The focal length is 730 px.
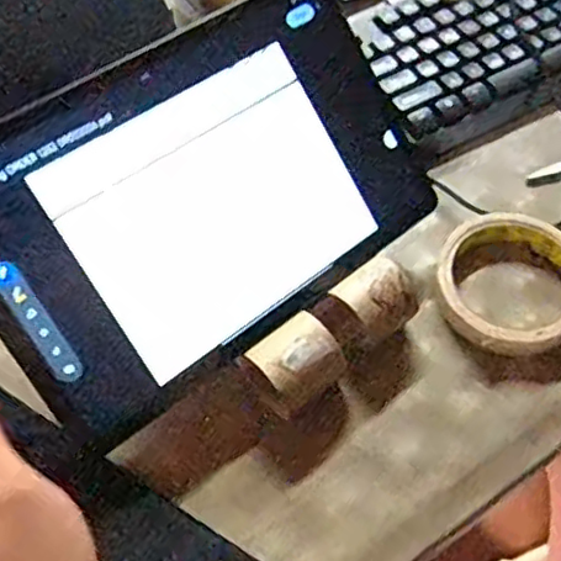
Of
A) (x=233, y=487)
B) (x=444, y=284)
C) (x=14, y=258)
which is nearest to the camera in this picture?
(x=14, y=258)

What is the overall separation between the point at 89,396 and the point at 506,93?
0.363 metres

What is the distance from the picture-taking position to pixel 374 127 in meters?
0.434

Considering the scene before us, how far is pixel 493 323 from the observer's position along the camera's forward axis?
0.440 metres

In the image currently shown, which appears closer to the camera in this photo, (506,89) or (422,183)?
(422,183)

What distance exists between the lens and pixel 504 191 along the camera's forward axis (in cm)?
50.5

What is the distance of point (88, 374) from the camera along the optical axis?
373mm

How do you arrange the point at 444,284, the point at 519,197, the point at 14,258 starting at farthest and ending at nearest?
the point at 519,197 > the point at 444,284 > the point at 14,258

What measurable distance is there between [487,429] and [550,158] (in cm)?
21.9

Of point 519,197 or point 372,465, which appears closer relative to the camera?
point 372,465

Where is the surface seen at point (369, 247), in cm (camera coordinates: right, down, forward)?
(5.5, -2.1, 44.3)

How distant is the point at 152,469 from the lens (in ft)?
1.301

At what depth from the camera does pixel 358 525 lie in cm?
38.9

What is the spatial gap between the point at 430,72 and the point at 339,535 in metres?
0.334

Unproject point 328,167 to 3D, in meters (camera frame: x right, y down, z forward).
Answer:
(0.030, -0.069, 0.435)

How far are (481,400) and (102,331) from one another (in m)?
0.216

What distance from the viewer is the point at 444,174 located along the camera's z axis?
1.660ft

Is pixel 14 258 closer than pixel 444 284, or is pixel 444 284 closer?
pixel 14 258

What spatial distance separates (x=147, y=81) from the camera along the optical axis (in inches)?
14.88

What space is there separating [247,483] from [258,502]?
0.038 feet

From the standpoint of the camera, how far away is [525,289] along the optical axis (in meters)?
0.463

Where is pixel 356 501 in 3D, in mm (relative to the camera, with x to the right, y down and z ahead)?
(42, 116, 394)
